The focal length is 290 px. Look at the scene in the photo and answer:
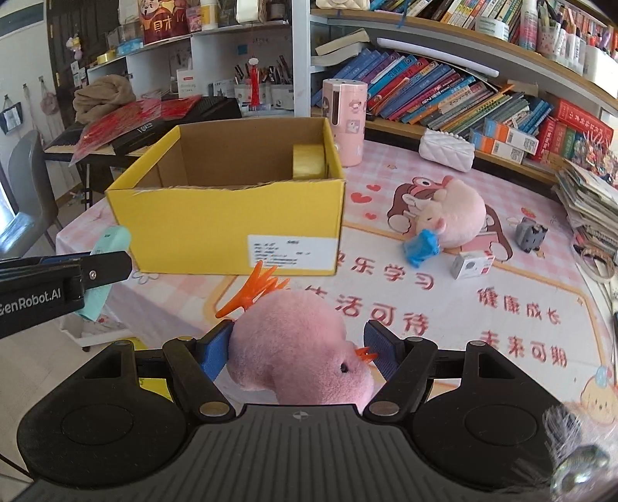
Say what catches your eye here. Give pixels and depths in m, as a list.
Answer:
- pink plush pig (452,216): 0.314 m
- grey toy (531,234): 0.326 m
- pink plush bird (297,348): 0.108 m
- white purse (446,151): 0.516 m
- pink canister (346,120): 0.461 m
- blue toy (423,247): 0.309 m

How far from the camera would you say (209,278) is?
1.023ft

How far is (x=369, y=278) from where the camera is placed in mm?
312

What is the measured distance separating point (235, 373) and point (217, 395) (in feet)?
0.180

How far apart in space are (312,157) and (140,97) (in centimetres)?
104.7

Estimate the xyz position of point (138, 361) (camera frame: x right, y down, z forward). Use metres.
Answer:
(-0.053, 0.034, 0.079)

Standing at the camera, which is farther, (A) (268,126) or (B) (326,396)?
(A) (268,126)

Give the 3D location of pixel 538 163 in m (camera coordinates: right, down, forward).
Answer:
(0.613, -0.240, 0.518)

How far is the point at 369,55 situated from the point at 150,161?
59.5 centimetres

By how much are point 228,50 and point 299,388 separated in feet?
3.699

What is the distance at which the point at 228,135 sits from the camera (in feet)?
1.339

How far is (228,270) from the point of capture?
0.309 metres

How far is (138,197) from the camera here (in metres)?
0.243

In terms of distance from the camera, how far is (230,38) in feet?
2.691

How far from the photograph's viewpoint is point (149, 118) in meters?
0.687

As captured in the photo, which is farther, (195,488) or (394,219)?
(394,219)

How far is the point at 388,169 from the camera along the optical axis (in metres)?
0.526

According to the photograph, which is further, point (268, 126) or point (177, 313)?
point (268, 126)
